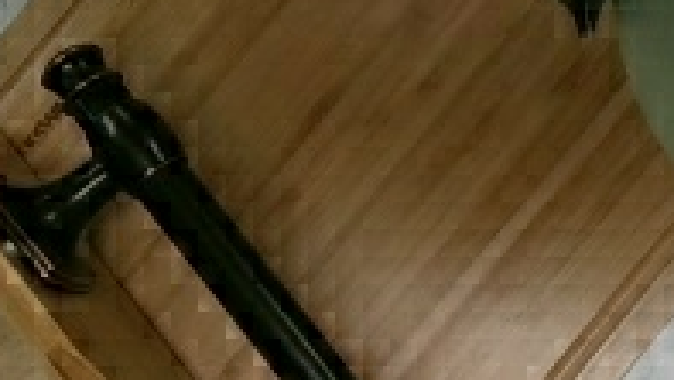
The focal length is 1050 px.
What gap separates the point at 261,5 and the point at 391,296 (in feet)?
0.45

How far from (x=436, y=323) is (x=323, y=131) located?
0.309ft

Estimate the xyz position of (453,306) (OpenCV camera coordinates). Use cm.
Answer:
(4.9, 4.9, 43.8)

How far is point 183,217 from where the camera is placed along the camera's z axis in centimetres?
37.9

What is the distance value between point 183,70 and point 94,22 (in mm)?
45

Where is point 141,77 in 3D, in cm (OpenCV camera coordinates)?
(-8.3, -4.8, 46.4)

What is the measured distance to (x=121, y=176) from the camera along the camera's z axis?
381 millimetres

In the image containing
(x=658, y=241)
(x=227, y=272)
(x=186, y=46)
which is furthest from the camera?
(x=186, y=46)

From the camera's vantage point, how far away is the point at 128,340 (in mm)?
401

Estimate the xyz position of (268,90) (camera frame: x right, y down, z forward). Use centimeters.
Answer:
(-2.9, -4.2, 45.6)

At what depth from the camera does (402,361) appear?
17.28 inches

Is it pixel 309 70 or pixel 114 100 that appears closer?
pixel 114 100

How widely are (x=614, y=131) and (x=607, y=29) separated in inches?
1.70

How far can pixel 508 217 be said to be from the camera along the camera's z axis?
1.438 feet

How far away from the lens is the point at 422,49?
1.470ft

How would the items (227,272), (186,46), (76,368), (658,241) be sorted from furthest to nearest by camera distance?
(186,46) → (658,241) → (227,272) → (76,368)

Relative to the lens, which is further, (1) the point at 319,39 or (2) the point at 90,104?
(1) the point at 319,39

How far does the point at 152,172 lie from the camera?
38.0cm

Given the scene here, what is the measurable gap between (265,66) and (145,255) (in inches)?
3.71

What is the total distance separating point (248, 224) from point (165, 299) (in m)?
0.05

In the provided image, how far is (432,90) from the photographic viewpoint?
0.45 meters

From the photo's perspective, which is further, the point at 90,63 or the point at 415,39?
the point at 415,39

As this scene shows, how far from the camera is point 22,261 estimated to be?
1.177 feet
